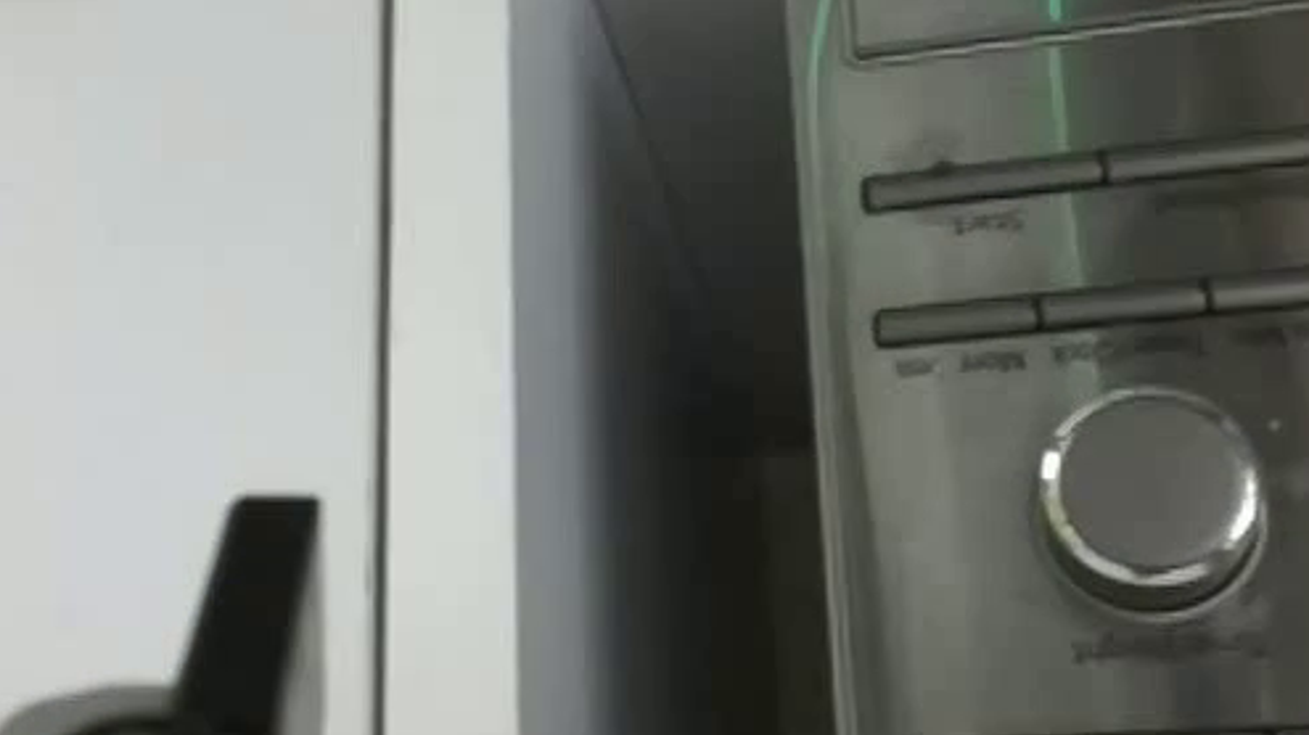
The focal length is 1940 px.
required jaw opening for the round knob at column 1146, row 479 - 3 centimeters.
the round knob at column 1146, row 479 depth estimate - 25 centimeters.
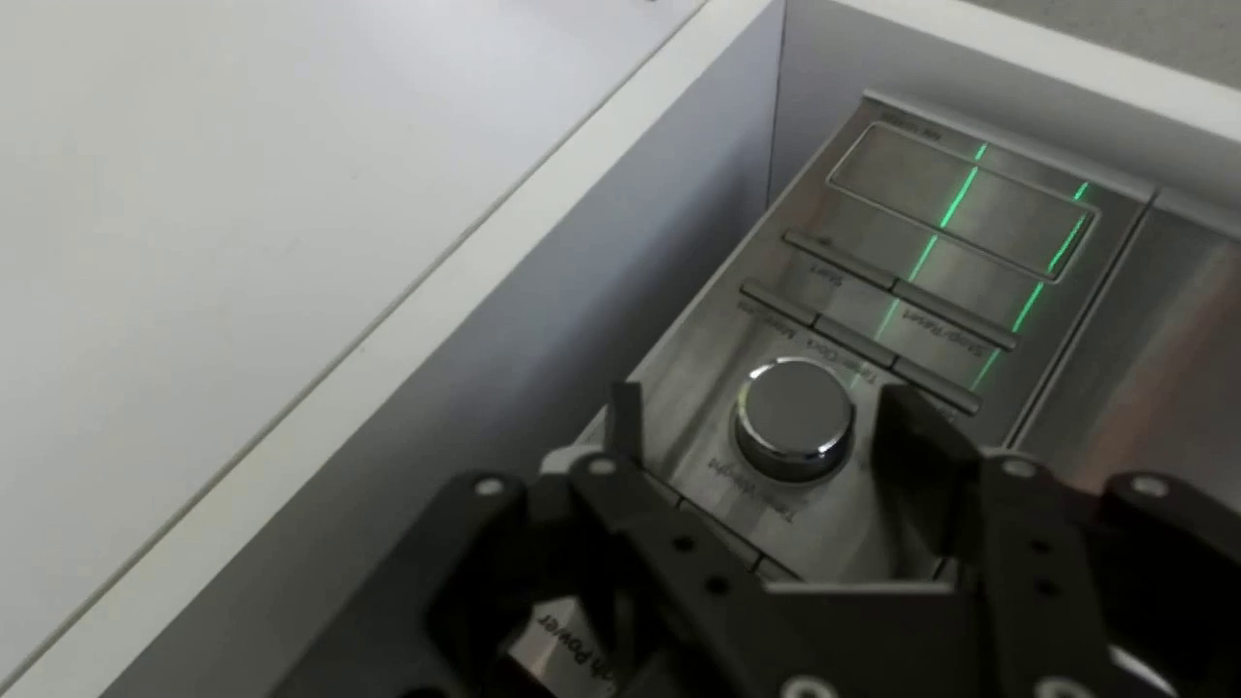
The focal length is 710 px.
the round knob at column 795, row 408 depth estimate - 17 centimeters.
